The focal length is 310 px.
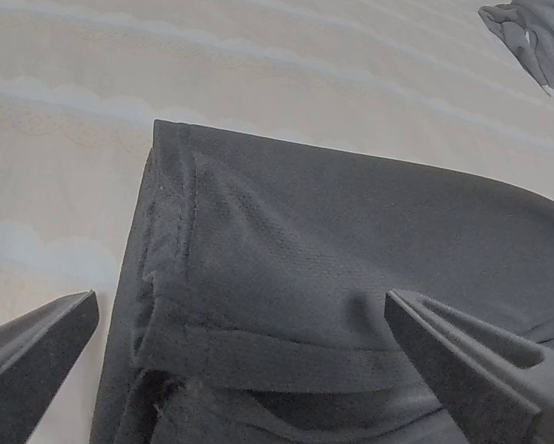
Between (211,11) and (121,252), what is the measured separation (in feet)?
0.593

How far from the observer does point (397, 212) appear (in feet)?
0.528

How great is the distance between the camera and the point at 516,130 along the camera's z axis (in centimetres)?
26.5

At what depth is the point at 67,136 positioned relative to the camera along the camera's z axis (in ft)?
0.384

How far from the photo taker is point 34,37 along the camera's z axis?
0.418 ft

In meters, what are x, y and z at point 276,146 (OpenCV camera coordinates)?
(0.000, -0.037, 0.152)

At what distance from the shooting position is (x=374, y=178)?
16.4cm

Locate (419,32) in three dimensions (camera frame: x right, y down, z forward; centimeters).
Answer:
(16.7, -20.3, 29.2)

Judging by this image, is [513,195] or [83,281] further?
[513,195]

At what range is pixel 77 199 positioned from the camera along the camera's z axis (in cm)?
11.0

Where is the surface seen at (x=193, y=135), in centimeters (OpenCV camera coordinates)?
(-3.9, -3.9, 13.6)

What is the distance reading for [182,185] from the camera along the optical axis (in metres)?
0.124

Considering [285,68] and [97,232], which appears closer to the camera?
[97,232]

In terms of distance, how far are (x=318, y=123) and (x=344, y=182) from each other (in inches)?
1.55

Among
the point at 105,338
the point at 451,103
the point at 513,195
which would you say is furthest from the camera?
the point at 451,103

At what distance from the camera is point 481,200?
0.599 ft

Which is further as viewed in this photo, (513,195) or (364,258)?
(513,195)

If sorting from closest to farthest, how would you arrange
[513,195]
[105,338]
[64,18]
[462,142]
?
1. [105,338]
2. [64,18]
3. [513,195]
4. [462,142]

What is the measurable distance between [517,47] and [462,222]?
0.455 metres

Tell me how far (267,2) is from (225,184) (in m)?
0.184

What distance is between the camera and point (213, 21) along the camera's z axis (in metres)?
0.182

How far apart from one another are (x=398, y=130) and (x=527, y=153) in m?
0.172

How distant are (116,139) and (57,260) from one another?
0.195 feet
